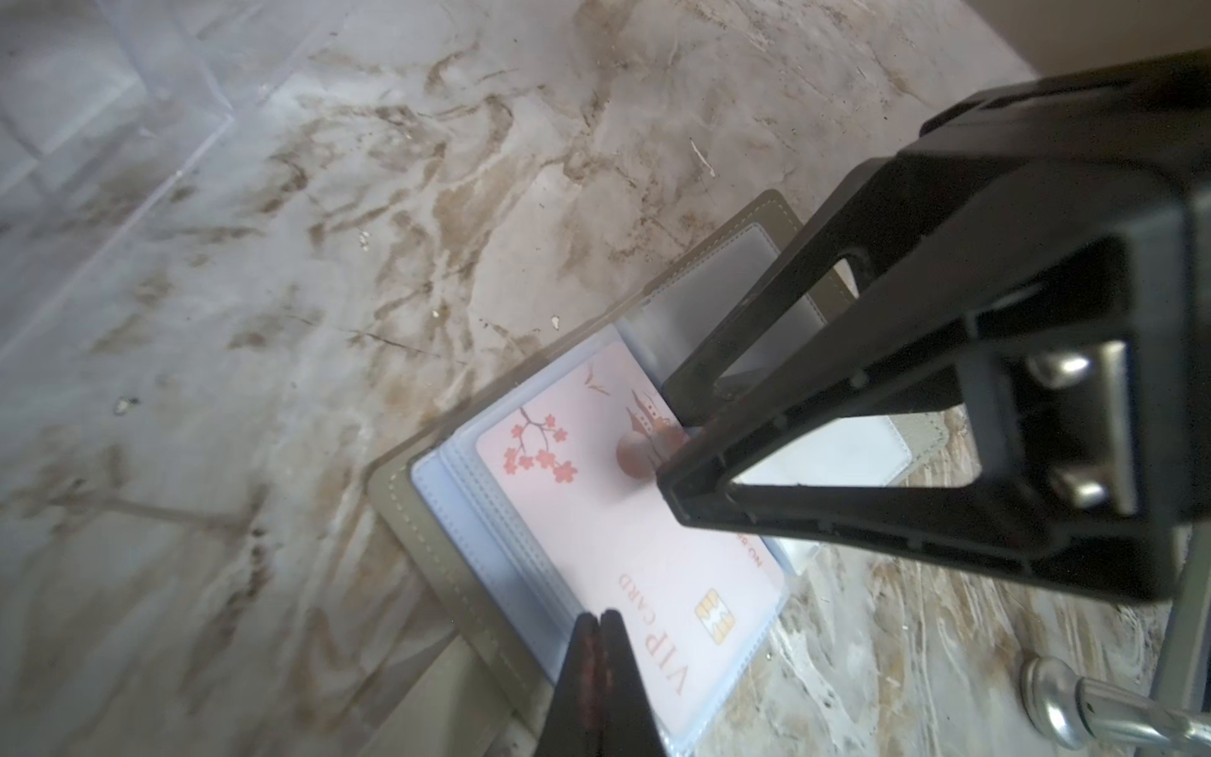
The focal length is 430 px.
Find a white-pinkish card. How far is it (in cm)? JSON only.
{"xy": [691, 585], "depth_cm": 11.8}
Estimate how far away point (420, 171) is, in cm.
13.4
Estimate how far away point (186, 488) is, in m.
0.09
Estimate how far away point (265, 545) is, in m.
0.09
